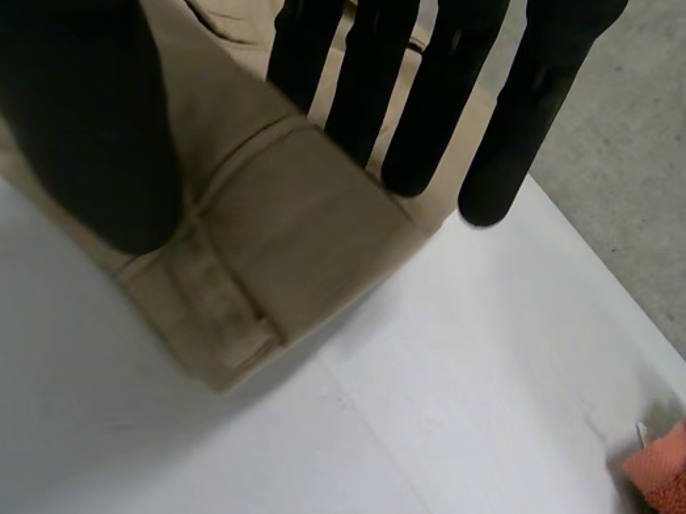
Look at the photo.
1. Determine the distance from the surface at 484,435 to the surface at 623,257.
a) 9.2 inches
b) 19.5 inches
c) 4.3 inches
b
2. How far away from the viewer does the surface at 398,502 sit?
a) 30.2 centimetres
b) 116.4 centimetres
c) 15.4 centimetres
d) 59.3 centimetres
c
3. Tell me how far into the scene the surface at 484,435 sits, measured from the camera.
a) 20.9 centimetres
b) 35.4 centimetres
a
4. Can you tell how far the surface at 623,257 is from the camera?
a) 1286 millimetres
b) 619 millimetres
b
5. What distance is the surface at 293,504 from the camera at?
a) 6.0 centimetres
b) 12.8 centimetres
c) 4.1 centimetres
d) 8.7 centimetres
b
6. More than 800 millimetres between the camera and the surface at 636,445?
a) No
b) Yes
a
